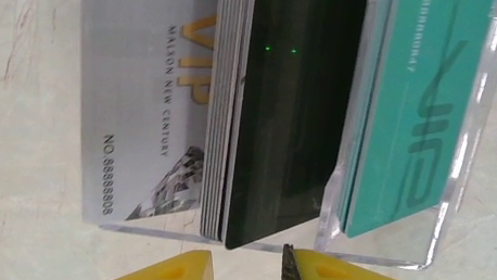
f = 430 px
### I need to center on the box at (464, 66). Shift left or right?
From what I can see, right.

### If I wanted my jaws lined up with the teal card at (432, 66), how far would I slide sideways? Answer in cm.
5.3 cm right, roughly.

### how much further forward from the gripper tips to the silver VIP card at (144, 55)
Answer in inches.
Estimated 1.6 in.

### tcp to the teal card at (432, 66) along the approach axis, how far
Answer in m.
Roughly 0.047 m ahead of the tips.

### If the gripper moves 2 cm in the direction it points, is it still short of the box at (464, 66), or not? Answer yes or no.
yes

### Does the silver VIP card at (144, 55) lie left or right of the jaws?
Should be left.

